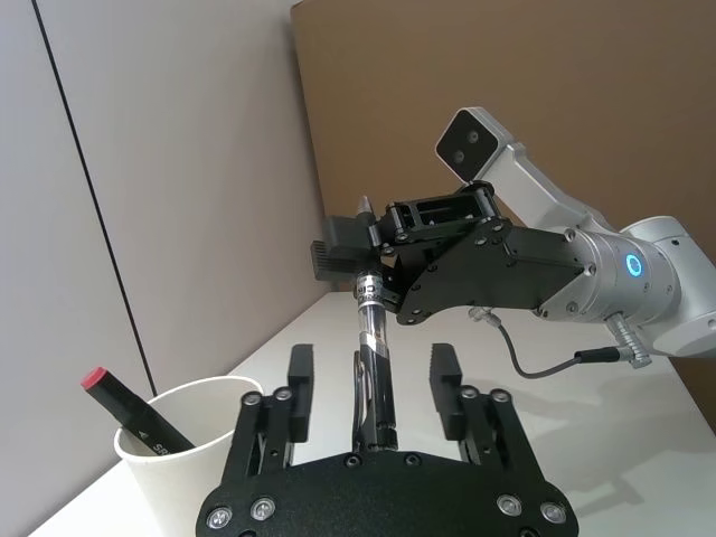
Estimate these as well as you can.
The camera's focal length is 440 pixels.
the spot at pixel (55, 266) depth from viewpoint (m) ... 0.387
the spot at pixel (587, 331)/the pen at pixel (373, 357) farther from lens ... spot at pixel (587, 331)
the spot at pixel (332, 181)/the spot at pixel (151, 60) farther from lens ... spot at pixel (332, 181)
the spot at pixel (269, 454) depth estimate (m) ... 0.137
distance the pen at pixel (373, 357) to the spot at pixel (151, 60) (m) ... 0.488
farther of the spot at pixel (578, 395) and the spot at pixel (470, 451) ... spot at pixel (578, 395)
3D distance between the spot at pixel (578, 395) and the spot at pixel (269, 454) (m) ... 0.383
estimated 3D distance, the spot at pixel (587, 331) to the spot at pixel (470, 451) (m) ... 0.495
